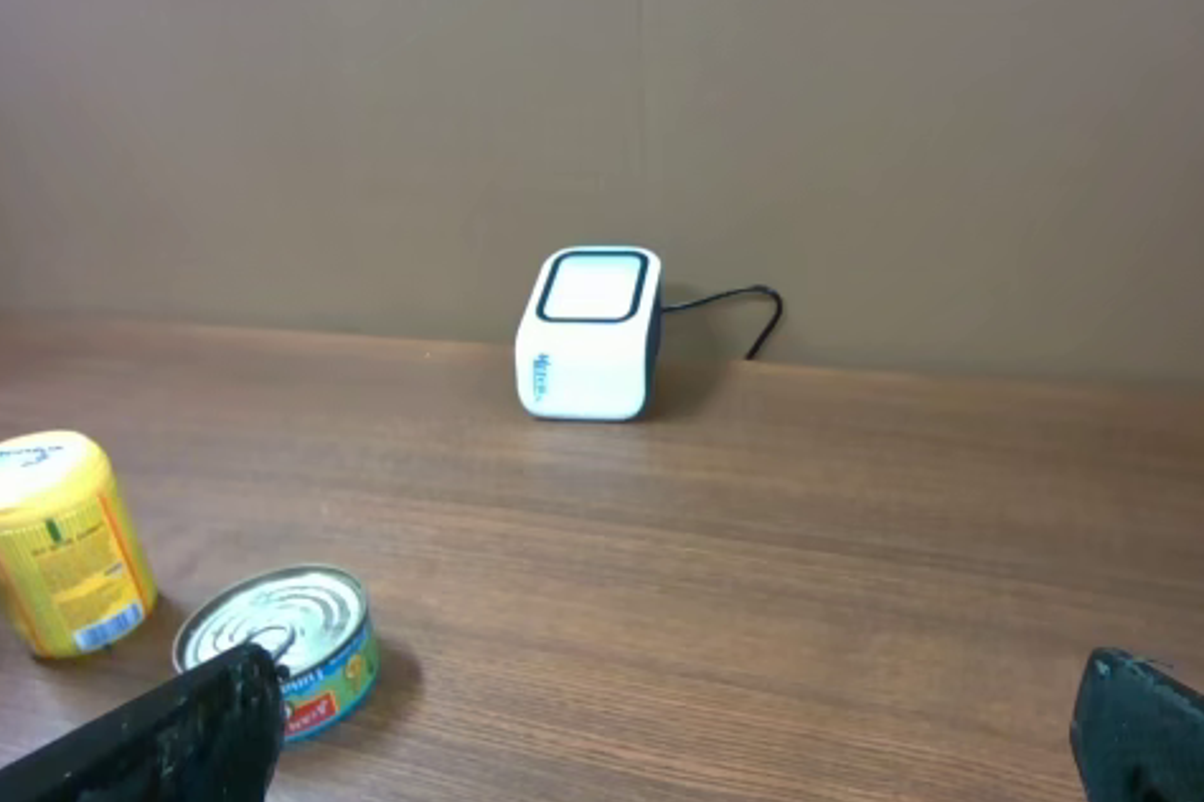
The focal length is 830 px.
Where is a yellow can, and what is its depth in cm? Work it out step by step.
Location: (34, 496)
Edges: (11, 440), (94, 648)
Apparent size = √((94 − 11)² + (648 − 440)²) = 224 px
Real size ≈ 9.8 cm
Distance from the camera = focal length × real size / apparent size = 830 × 9.8 / 224 = 36.3 cm
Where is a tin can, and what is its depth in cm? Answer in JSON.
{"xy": [293, 612], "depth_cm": 34.0}
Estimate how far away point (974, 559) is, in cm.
40.8
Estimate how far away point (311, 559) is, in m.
0.43
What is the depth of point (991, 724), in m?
0.32
